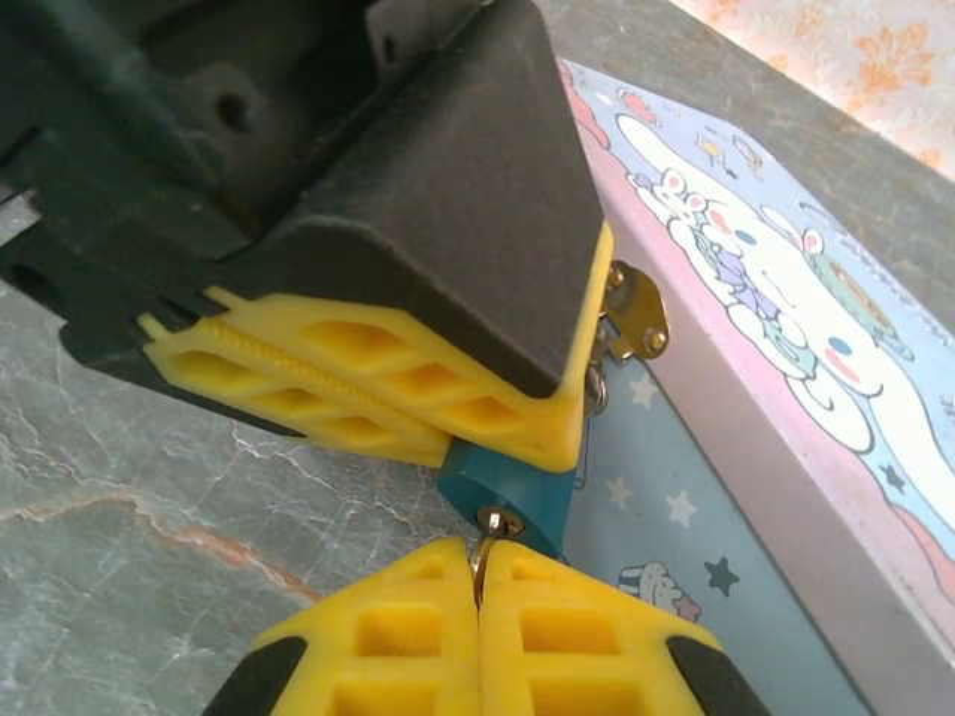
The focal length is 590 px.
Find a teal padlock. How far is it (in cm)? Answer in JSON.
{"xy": [514, 497], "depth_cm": 9.1}
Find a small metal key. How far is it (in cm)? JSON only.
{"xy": [488, 534], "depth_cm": 9.3}
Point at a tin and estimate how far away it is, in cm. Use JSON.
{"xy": [775, 373], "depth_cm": 11.2}
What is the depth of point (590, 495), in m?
0.135
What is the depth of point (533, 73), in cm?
7.6
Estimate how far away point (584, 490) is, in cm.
13.7
